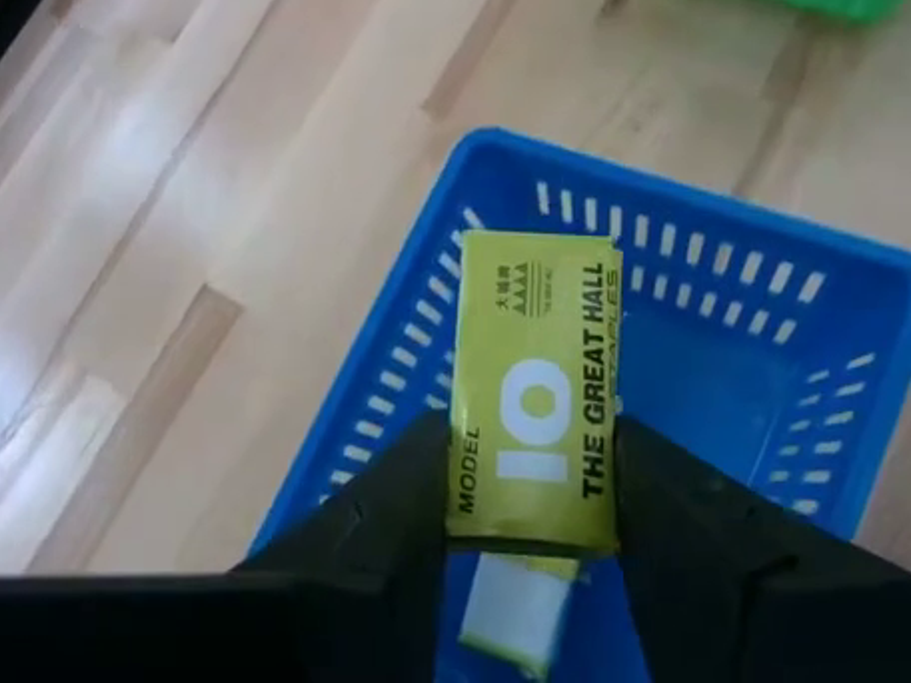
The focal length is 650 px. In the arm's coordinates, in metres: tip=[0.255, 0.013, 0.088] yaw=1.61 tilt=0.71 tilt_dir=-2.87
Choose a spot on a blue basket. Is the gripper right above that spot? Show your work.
Blue basket: pixel (824, 364)
Going straight down, the gripper lands at: (528, 442)
Error right in the image ≈ 0.079 m
Error up in the image ≈ 0.036 m
Image right, in the arm's axes = (cos(yaw), sin(yaw)) = (cos(1.61), sin(1.61)) = (-0.039, 0.999)
Image up, in the arm's axes = (-sin(yaw), cos(yaw)) = (-0.999, -0.039)
Move = error right × image right + error up × image up = 0.079 × (-0.039, 0.999) + 0.036 × (-0.999, -0.039) = (-0.039, 0.078) m
New position = tip + move = (0.255, 0.013) + (-0.039, 0.078) = (0.216, 0.091) m
Length of the move = √((-0.039)² + 0.078²) = 0.087 m
Lined up (within 0.02 m)? 0.087 ≥ 0.02, so no
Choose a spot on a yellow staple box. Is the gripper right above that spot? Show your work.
Yellow staple box: pixel (538, 394)
Going straight down, the gripper lands at: (528, 442)
Error right in the image ≈ 0.003 m
Error up in the image ≈ 0.005 m
Image right, in the arm's axes = (cos(yaw), sin(yaw)) = (cos(1.61), sin(1.61)) = (-0.039, 0.999)
Image up, in the arm's axes = (-sin(yaw), cos(yaw)) = (-0.999, -0.039)
Move = error right × image right + error up × image up = 0.003 × (-0.039, 0.999) + 0.005 × (-0.999, -0.039) = (-0.005, 0.003) m
New position = tip + move = (0.255, 0.013) + (-0.005, 0.003) = (0.250, 0.016) m
Length of the move = √((-0.005)² + 0.003²) = 0.006 m
Lined up (within 0.02 m)? 0.006 < 0.02, so yes
